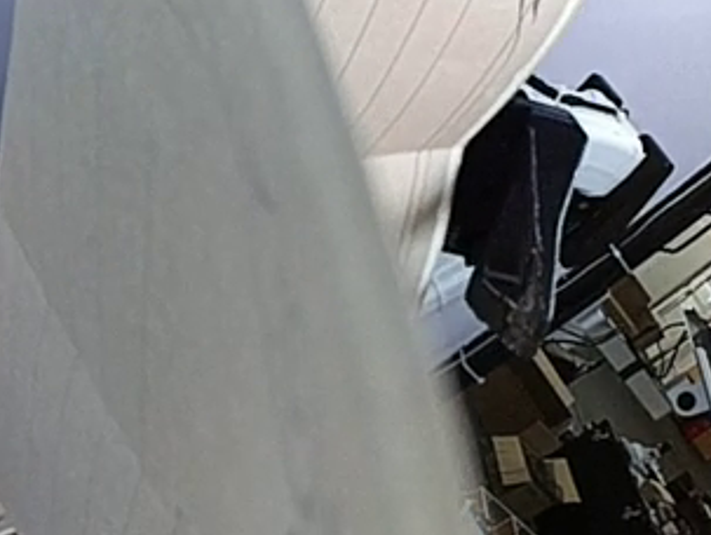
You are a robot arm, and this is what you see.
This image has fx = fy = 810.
Let me know the depth of the spot at pixel (531,461). [feet] Just the number.
Answer: 12.0
between the spot at pixel (630,435) and the spot at pixel (526,193) which is further from camera
Answer: spot at pixel (630,435)
How far off is the spot at pixel (569,479) from whoever took this picture, in feet? Just the number.
Answer: 12.0
Find the depth of the spot at pixel (693,484). [feet] Just the number.
Answer: 13.0
